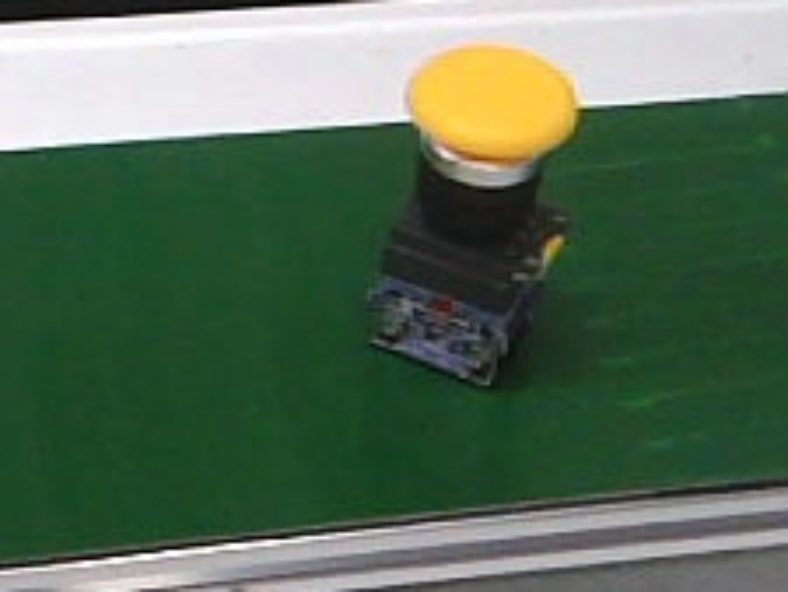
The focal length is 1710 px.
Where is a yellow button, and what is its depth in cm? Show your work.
Position in the image: (488, 99)
Endpoints: (408, 105), (576, 105)
Span in the image = 576 - 408 = 168 px
Real span ≈ 3.7 cm
Depth = focal length × real span / span in the image = 1710 × 3.7 / 168 = 37.7 cm
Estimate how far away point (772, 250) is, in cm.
45.6
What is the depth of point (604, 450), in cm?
40.3
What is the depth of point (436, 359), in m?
0.418
